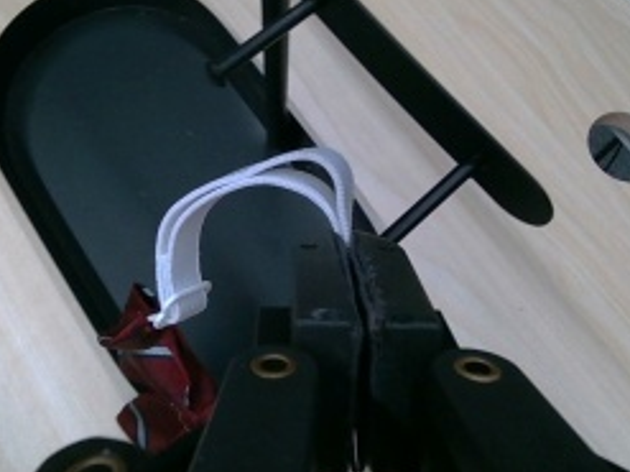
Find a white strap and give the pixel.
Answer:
(182, 251)

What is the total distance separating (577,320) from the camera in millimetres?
335

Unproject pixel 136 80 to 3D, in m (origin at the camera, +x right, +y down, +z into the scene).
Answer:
(-0.115, -0.100, 0.350)

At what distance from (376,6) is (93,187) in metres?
0.224

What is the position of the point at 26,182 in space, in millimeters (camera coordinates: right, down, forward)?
(-175, -33, 328)

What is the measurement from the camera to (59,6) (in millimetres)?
340

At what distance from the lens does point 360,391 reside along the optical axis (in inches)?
3.20

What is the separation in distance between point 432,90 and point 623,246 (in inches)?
10.15

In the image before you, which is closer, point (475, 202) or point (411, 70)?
point (411, 70)

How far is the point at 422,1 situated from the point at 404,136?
104 millimetres

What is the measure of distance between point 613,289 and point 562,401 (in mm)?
76

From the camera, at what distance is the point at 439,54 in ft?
1.231

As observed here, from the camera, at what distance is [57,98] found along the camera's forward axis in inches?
13.52

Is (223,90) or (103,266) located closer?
(103,266)

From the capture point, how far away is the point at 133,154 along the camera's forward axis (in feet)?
1.108

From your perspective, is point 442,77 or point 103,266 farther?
point 442,77

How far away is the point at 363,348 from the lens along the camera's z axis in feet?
0.267

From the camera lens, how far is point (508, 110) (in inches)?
14.50
